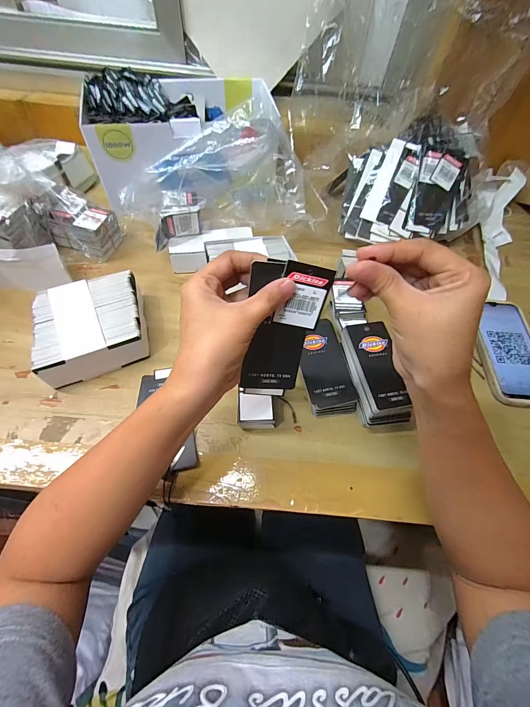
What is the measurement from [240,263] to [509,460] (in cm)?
37.6

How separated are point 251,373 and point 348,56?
1.654 feet

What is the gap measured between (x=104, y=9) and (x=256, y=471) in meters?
0.778

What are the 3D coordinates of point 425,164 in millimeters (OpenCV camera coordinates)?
(234, -276, 459)

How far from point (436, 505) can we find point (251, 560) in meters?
0.298

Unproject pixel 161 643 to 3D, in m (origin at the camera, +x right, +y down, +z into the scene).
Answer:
(-0.109, 0.306, 0.326)

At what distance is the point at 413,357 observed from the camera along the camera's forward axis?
0.200 metres

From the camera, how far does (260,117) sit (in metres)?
0.428

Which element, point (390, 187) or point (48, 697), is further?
point (390, 187)

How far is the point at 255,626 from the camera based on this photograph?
0.915 ft

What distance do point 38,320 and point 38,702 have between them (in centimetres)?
31.5

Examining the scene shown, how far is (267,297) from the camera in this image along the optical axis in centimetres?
21.8

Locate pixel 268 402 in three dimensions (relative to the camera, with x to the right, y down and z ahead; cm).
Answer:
(0.4, 5.3, 33.6)

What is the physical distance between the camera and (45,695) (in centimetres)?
17.1

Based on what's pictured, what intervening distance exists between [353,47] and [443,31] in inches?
4.78

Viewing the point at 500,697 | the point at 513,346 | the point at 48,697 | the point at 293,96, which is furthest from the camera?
the point at 293,96

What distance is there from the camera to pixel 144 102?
0.441 meters

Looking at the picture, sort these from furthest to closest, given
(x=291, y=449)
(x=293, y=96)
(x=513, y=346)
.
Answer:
1. (x=293, y=96)
2. (x=513, y=346)
3. (x=291, y=449)

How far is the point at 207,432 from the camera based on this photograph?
344 mm

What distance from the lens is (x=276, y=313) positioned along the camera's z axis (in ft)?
0.791

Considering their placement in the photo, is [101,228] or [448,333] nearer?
[448,333]

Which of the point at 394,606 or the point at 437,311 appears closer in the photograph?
the point at 437,311

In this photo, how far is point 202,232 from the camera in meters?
0.454
